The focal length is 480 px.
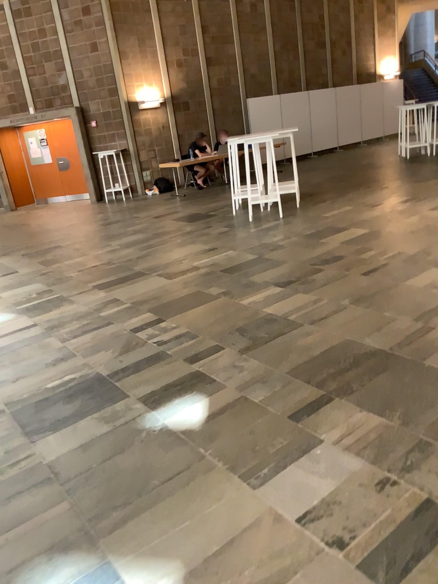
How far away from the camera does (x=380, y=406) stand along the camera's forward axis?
8.09ft

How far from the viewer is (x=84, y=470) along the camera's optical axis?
2.29m

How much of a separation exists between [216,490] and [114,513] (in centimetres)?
44

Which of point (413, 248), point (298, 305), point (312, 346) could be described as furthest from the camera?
point (413, 248)

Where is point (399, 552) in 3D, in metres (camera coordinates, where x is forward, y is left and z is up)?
(1.66, -0.62, -0.92)

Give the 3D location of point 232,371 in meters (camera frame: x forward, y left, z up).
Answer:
(3.01, -0.09, -0.54)

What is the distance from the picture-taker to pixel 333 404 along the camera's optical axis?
2.54 meters

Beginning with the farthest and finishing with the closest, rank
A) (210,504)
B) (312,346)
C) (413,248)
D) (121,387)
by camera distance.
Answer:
1. (413,248)
2. (312,346)
3. (121,387)
4. (210,504)

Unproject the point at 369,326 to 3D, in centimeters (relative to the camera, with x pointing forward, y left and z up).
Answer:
(336, -105, -28)

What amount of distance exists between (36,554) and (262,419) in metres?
1.18

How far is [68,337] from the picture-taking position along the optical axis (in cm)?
385

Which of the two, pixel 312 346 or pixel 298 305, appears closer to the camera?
pixel 312 346

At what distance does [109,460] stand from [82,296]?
8.84 ft

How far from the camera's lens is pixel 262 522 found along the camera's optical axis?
1.86 m

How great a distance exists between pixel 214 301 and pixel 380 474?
240cm

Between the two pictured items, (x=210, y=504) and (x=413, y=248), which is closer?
(x=210, y=504)

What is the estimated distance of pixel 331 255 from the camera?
4910 millimetres

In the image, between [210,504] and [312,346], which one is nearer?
[210,504]

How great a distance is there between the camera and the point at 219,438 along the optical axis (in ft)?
7.86

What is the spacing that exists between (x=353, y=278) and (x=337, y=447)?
2.29 meters

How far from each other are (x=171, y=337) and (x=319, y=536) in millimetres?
2040

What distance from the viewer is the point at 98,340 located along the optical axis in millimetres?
3729

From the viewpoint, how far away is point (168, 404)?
2744 millimetres
